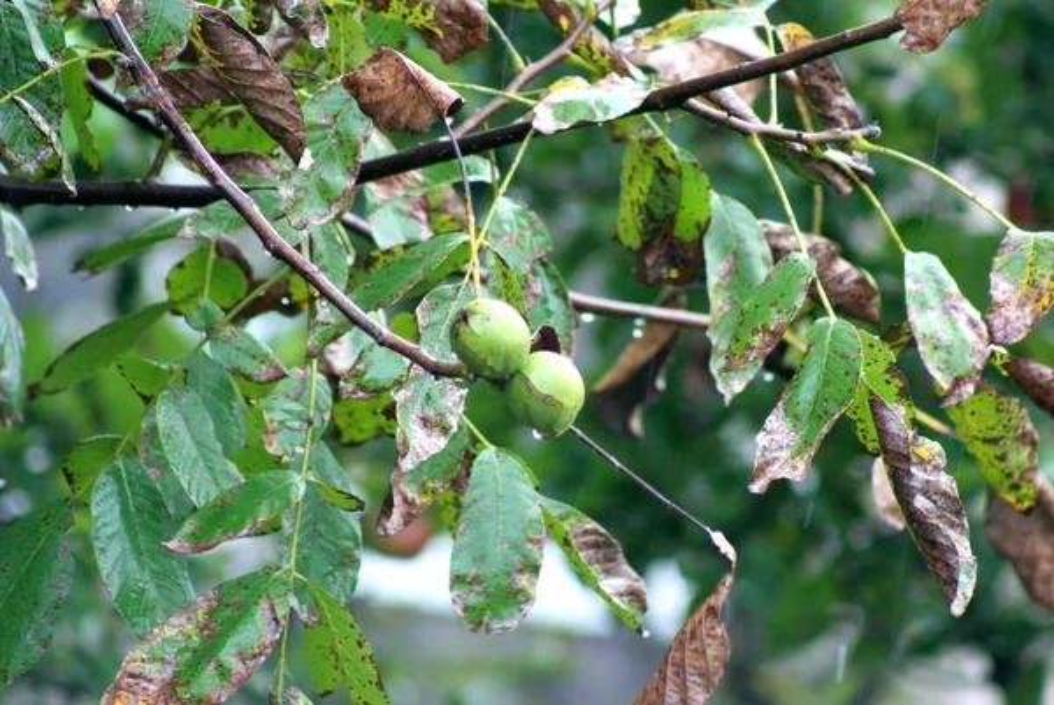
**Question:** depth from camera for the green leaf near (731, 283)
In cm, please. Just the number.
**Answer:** 128

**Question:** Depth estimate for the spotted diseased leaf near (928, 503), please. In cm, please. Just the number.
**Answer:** 113

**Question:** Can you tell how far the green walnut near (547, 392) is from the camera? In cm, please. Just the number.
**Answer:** 102

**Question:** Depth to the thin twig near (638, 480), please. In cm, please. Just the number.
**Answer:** 114

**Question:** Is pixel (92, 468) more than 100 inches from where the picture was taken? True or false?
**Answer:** false

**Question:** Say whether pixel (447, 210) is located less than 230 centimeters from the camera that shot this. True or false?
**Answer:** true

